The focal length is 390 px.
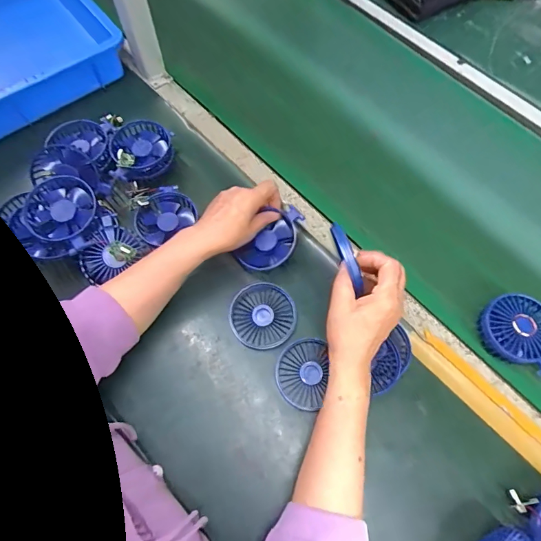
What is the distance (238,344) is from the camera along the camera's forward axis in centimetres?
52.7

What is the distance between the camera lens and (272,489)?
46.0 cm

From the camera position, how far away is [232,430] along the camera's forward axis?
49.0 centimetres

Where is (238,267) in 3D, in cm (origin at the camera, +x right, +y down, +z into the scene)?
(-4.8, -0.5, 59.1)

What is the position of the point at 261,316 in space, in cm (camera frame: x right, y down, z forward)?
(-1.2, 6.4, 53.8)

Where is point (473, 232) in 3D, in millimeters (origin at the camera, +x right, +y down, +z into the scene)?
(327, -62, 633)

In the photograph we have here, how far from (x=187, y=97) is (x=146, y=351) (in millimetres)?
467

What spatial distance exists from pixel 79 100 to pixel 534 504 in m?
0.916

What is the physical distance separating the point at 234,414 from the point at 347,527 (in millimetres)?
186

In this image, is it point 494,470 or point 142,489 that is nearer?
point 142,489

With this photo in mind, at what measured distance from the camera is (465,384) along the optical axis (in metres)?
0.497

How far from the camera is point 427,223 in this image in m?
0.656

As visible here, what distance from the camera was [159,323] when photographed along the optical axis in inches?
22.13

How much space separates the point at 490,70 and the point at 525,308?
0.502 m

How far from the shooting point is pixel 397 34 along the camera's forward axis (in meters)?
0.778

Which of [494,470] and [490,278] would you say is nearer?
[494,470]

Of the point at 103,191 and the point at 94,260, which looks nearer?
the point at 94,260

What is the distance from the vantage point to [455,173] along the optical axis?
0.657 meters

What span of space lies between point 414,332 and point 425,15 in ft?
2.145

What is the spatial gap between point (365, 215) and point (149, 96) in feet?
1.489

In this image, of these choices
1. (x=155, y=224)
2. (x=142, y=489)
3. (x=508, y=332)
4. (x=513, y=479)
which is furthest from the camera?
(x=155, y=224)

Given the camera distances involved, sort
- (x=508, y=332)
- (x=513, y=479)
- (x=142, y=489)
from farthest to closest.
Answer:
(x=508, y=332) > (x=513, y=479) > (x=142, y=489)

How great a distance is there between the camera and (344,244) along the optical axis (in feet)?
1.452
